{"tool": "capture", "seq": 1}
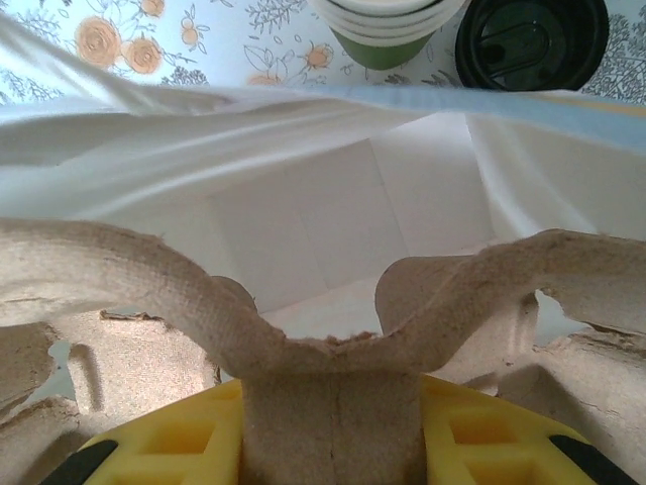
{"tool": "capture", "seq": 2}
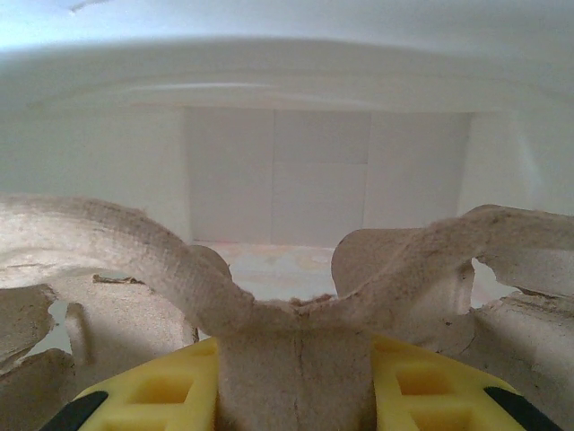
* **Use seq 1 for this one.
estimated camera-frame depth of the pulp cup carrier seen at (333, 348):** 2.5 inches
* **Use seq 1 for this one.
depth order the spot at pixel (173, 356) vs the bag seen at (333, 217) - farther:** the bag seen at (333, 217)
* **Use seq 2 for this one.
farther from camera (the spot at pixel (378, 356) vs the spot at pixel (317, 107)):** the spot at pixel (317, 107)
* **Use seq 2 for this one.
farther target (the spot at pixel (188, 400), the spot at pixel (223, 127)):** the spot at pixel (223, 127)
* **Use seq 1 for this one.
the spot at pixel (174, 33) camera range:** 12.2 inches
